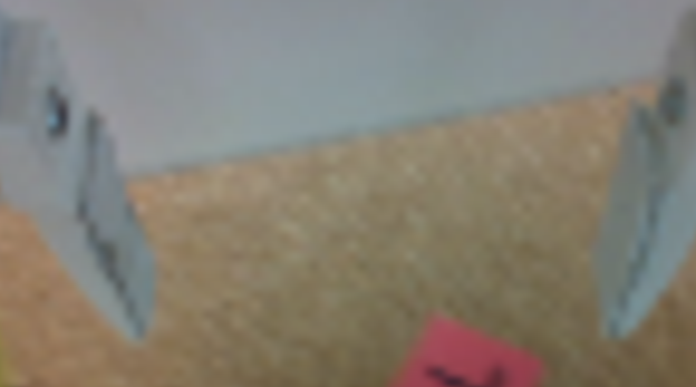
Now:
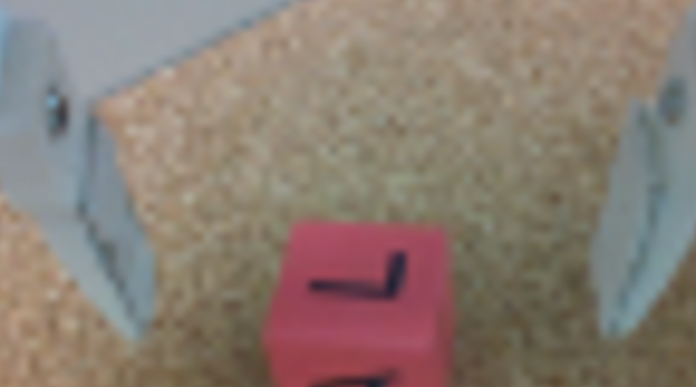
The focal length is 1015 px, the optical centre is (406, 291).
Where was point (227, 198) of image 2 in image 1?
[379, 262]
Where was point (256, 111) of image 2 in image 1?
[421, 197]
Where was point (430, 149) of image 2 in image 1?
[545, 276]
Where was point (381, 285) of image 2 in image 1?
out of view
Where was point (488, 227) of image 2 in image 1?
[570, 355]
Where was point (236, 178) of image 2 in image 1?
[391, 249]
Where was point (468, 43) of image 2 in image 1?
[603, 195]
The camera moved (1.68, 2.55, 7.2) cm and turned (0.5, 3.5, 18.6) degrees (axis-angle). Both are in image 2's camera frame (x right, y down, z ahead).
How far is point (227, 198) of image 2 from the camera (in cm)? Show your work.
Same point in image 1: (379, 262)
Lens distortion: small
With the camera's turn undone = (379, 262) rotated by (-0.5, -3.5, -18.6) degrees = (311, 291)
Disparity in y = 291 − 198 = 93 px
Pixels from centre = 291 − 291 = 0 px
Depth = (focal length × move down − pixels from centre × move ahead) / disparity = (1015 × 2.55 − 0 × 7.2) / 93 = (2588.25 − 0) / 93 = 2588.25 / 93 = 27.8 cm
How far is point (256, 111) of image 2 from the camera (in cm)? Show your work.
Same point in image 1: (421, 197)
Lens distortion: small
With the camera's turn undone = (421, 197) rotated by (-0.5, -3.5, -18.6) degrees = (331, 216)
Disparity in y = 216 − 111 = 105 px
Pixels from centre = 216 − 291 = -75 px
Depth = (focal length × move down − pixels from centre × move ahead) / disparity = (1015 × 2.55 − (-75) × 7.2) / 105 = (2588.25 − (-540)) / 105 = 3128.25 / 105 = 29.8 cm
